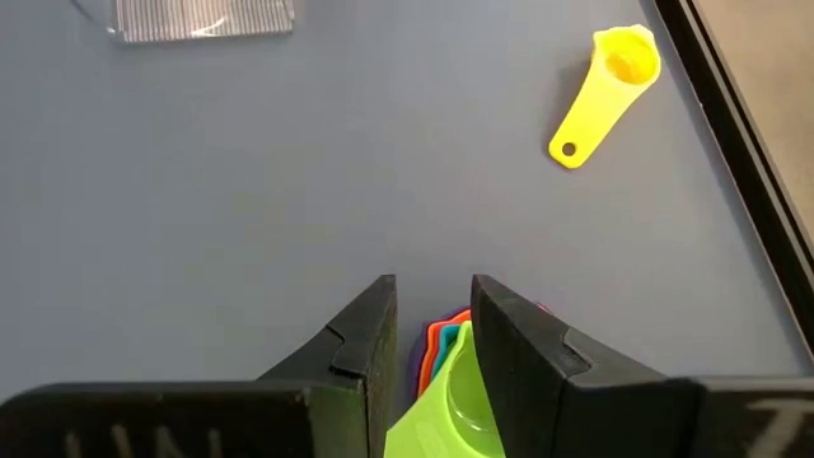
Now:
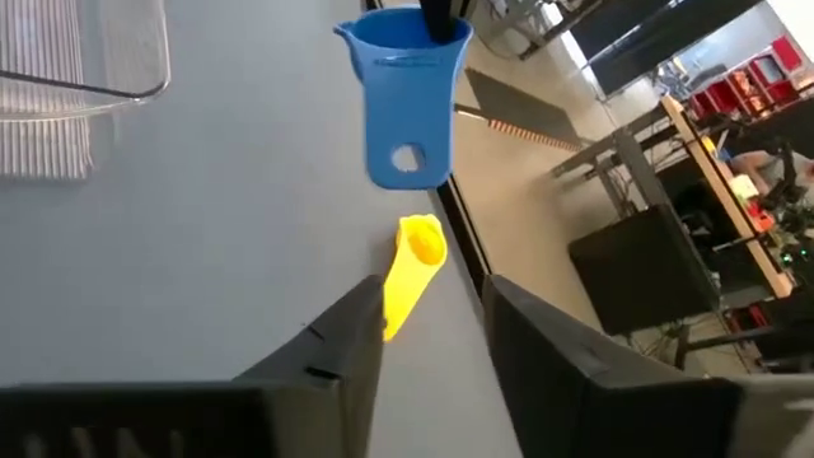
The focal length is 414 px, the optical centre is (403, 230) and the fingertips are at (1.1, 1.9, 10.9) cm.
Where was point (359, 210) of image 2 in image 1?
[550, 25]
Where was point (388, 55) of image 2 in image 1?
out of view
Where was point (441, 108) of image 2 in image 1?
out of view
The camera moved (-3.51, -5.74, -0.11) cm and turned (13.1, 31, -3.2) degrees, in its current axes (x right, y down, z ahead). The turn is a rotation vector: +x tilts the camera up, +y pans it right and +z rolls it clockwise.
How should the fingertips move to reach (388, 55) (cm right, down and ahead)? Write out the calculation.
Match in image 1: out of view, so can't triangulate
Estimated depth ≈ 16.2 cm
Right of the camera = (x - centre x) * depth / focal length = (388 - 403) * 16.2 / 414 = -0.6 cm
Down from the camera = (y - centre y) * depth / focal length = (55 - 230) * 16.2 / 414 = -6.8 cm
From the fingertips = (right, down, depth) - fingertips = (-0.6, -6.8, 16.2) - (1.1, 1.9, 10.9) = (-1.7, -8.7, 5.3) cm
Between the fingers? no
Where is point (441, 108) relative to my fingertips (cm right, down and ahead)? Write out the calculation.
Match in image 1: out of view, so can't triangulate
Estimated depth ≈ 14.6 cm
Right of the camera = (x - centre x) * depth / focal length = (441 - 403) * 14.6 / 414 = 1.3 cm
Down from the camera = (y - centre y) * depth / focal length = (108 - 230) * 14.6 / 414 = -4.3 cm
From the fingertips = (right, down, depth) - fingertips = (1.3, -4.3, 14.6) - (1.1, 1.9, 10.9) = (0.2, -6.2, 3.7) cm
Between the fingers? no
